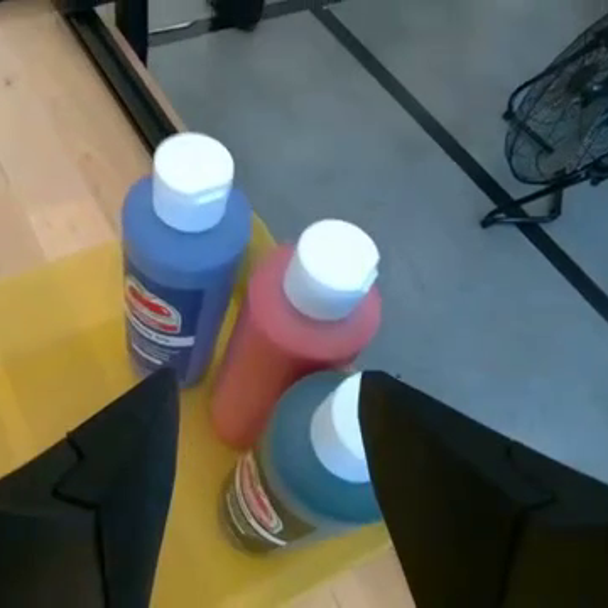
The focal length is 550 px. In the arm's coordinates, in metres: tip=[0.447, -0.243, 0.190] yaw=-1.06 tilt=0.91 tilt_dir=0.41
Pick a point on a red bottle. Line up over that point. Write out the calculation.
Red bottle: pixel (289, 338)
Going straight down, the gripper lands at: (193, 537)
Offset right in the image ≈ 0.020 m
Offset up in the image ≈ 0.046 m
Image right, in the arm's axes = (cos(yaw), sin(yaw)) = (cos(-1.06), sin(-1.06)) = (0.489, -0.872)
Image up, in the arm's axes = (-sin(yaw), cos(yaw)) = (0.872, 0.489)
Move = offset right × image right + offset up × image up = 0.020 × (0.489, -0.872) + 0.046 × (0.872, 0.489) = (0.050, 0.005) m
Target = tip + move = (0.447, -0.243) + (0.050, 0.005) = (0.497, -0.238) m
Distance to move = √(0.050² + 0.005²) = 0.050 m
Lined up before the move (within 0.02 m)? 0.050 ≥ 0.02, so no
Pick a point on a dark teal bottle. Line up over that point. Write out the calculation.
Dark teal bottle: pixel (309, 477)
Going straight down, the gripper lands at: (193, 537)
Offset right in the image ≈ 0.024 m
Offset up in the image ≈ -0.001 m
Image right, in the arm's axes = (cos(yaw), sin(yaw)) = (cos(-1.06), sin(-1.06)) = (0.489, -0.872)
Image up, in the arm's axes = (-sin(yaw), cos(yaw)) = (0.872, 0.489)
Move = offset right × image right + offset up × image up = 0.024 × (0.489, -0.872) + (-0.001) × (0.872, 0.489) = (0.011, -0.021) m
Target = tip + move = (0.447, -0.243) + (0.011, -0.021) = (0.458, -0.264) m
Distance to move = √(0.011² + (-0.021)²) = 0.024 m
Lined up before the move (within 0.02 m)? 0.024 ≥ 0.02, so no
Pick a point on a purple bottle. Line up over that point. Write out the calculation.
Purple bottle: pixel (181, 269)
Going straight down, the gripper lands at: (193, 537)
Offset right in the image ≈ -0.018 m
Offset up in the image ≈ 0.072 m
Image right, in the arm's axes = (cos(yaw), sin(yaw)) = (cos(-1.06), sin(-1.06)) = (0.489, -0.872)
Image up, in the arm's axes = (-sin(yaw), cos(yaw)) = (0.872, 0.489)
Move = offset right × image right + offset up × image up = -0.018 × (0.489, -0.872) + 0.072 × (0.872, 0.489) = (0.054, 0.051) m
Target = tip + move = (0.447, -0.243) + (0.054, 0.051) = (0.501, -0.192) m
Distance to move = √(0.054² + 0.051²) = 0.074 m
Lined up before the move (within 0.02 m)? 0.074 ≥ 0.02, so no
